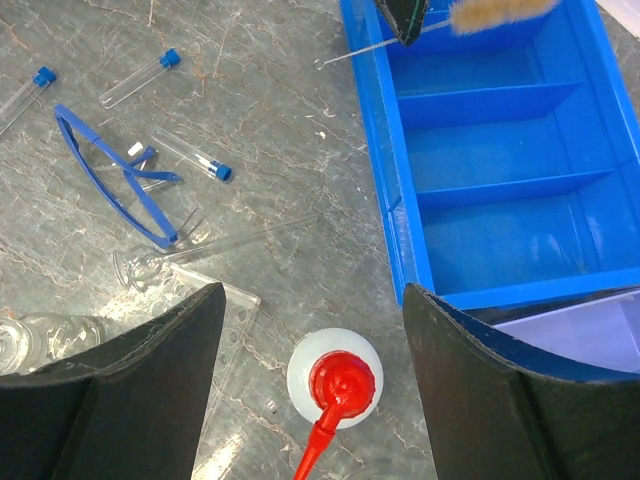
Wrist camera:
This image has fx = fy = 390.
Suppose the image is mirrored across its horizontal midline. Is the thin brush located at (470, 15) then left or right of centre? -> right
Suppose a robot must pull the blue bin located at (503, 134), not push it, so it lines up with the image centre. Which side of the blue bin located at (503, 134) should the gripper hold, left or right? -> left
